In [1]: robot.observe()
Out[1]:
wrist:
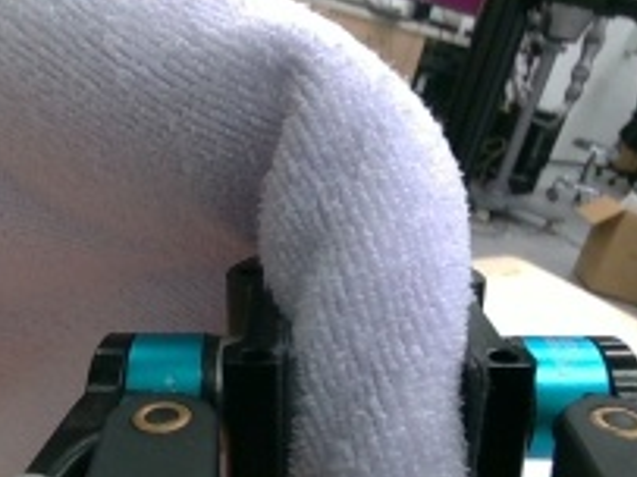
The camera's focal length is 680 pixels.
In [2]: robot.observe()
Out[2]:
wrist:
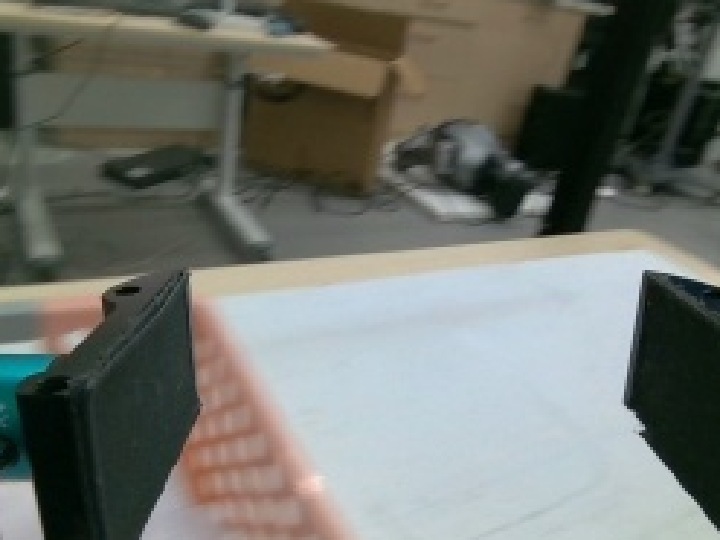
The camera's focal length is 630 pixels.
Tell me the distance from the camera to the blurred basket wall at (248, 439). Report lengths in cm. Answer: Approximately 22.8 cm.
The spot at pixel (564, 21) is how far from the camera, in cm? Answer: Approximately 324.9 cm.
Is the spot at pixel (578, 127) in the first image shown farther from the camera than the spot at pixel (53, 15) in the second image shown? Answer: Yes.
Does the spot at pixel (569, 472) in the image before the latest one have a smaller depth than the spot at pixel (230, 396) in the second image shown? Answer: Yes.
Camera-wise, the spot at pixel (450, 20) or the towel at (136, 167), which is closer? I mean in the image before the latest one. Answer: The towel at (136, 167).
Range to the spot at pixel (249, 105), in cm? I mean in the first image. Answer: Approximately 8.7 cm.
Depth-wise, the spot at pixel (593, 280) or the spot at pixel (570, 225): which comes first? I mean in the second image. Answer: The spot at pixel (593, 280).
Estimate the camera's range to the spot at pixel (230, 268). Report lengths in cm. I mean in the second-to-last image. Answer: Approximately 9.1 cm.
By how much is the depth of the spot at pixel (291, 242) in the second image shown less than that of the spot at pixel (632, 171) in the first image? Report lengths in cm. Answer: 251.3 cm.
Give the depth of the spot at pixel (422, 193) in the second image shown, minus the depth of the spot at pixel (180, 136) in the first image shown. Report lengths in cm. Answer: 249.6 cm.
